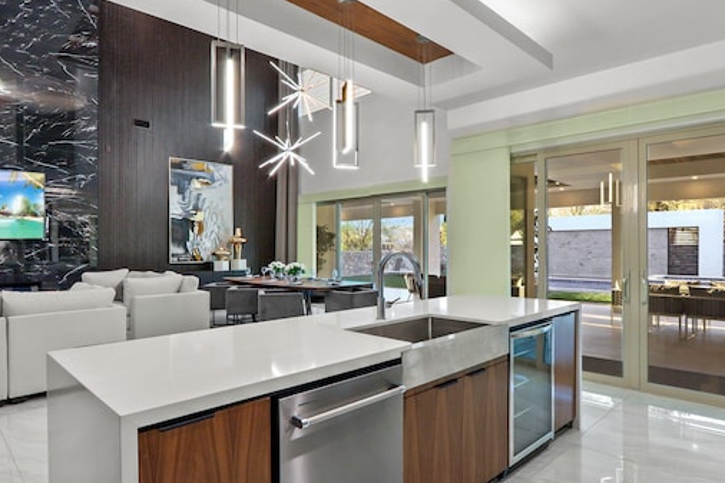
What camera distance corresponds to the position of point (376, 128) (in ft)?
24.7

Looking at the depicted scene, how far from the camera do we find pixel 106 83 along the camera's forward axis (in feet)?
25.5

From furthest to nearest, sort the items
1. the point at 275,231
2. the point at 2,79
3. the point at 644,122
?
the point at 275,231 → the point at 2,79 → the point at 644,122

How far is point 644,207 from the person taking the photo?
419cm

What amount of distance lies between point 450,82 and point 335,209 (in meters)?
4.76

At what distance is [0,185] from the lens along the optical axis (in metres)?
6.73

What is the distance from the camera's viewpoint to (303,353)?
1.76 meters

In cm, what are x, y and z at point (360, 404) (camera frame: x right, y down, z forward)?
(0, 57, 165)

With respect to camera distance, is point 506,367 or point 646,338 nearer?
point 506,367

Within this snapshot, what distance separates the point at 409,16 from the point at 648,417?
11.1 feet

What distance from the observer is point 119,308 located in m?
4.52

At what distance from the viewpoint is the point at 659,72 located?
12.2ft

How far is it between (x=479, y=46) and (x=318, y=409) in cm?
282

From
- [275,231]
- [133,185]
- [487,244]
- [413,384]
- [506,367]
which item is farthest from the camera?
[275,231]

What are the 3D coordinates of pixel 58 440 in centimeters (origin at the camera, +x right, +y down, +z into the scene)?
(-104, 69, 170)

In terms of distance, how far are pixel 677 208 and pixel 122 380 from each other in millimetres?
4381

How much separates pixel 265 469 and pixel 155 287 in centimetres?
498

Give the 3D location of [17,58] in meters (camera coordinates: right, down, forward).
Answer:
(-4.80, -2.57, 6.90)

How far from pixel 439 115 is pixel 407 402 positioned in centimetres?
488

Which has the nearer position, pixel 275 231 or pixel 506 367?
pixel 506 367

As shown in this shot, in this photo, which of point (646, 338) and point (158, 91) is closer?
point (646, 338)

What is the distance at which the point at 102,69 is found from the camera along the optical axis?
304 inches

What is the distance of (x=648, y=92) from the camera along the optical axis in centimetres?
385
